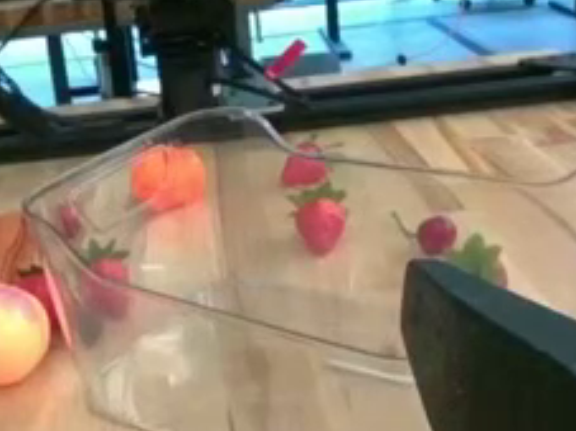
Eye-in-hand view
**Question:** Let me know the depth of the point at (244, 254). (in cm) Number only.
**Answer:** 52.2

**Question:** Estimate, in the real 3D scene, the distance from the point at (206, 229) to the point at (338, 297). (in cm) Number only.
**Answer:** 9.4

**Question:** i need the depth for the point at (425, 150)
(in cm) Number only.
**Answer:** 70.5

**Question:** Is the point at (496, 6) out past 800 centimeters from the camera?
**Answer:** Nope

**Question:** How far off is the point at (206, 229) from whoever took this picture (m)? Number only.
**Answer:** 0.525

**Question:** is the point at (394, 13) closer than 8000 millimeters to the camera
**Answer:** Yep

